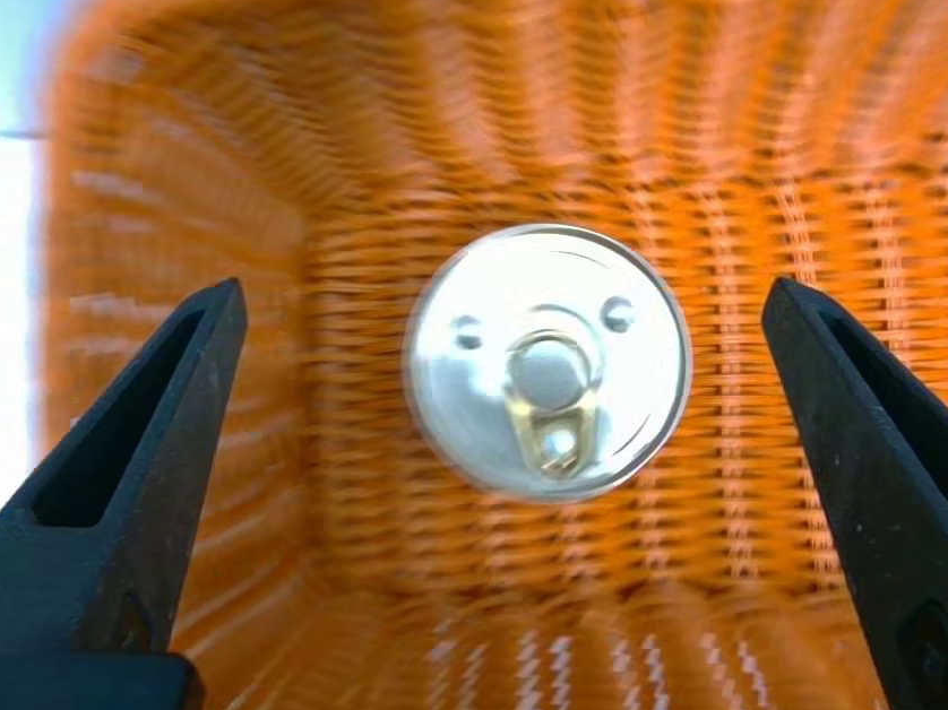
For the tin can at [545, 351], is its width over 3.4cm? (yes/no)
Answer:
Yes
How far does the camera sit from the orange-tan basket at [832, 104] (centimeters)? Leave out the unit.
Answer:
19.5
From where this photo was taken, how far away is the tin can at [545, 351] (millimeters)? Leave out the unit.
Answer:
186
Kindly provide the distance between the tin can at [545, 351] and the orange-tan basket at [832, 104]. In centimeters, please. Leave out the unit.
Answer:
10.2
